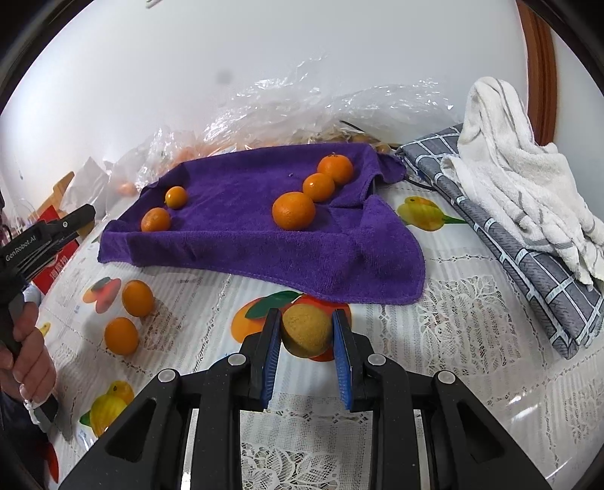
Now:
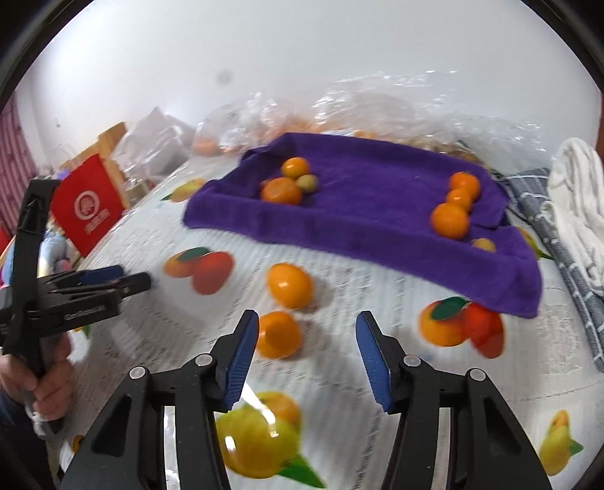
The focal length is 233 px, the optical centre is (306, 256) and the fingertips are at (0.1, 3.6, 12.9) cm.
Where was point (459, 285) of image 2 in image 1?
[292, 278]
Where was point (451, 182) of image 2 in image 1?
[318, 169]
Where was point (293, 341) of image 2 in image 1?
[127, 339]
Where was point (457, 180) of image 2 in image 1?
[323, 165]
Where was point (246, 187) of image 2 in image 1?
[137, 221]
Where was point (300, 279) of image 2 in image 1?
[141, 291]
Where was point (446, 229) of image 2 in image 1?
[282, 220]
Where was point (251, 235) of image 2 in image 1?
[131, 262]
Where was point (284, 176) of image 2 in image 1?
[160, 206]
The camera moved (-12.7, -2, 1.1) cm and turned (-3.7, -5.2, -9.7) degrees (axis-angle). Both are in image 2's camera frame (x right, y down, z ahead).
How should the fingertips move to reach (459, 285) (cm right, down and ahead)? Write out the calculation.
In image 1: (292, 278)
Lens distortion: too large to triangulate
Depth ≈ 16.2 cm
Right of the camera ≈ 12.6 cm
Down from the camera ≈ 2.4 cm
From the fingertips = (right, down, depth) - fingertips = (12.6, 2.4, 16.2) - (0.1, 3.6, 12.9) = (12.5, -1.2, 3.3) cm
Is that point where the fingertips would close? no
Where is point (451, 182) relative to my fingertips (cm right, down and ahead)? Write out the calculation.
In image 1: (318, 169)
Lens distortion: too large to triangulate
Depth ≈ 24.3 cm
Right of the camera ≈ 18.4 cm
Down from the camera ≈ -9.5 cm
From the fingertips = (right, down, depth) - fingertips = (18.4, -9.5, 24.3) - (0.1, 3.6, 12.9) = (18.3, -13.1, 11.4) cm
Is that point where the fingertips would close? no
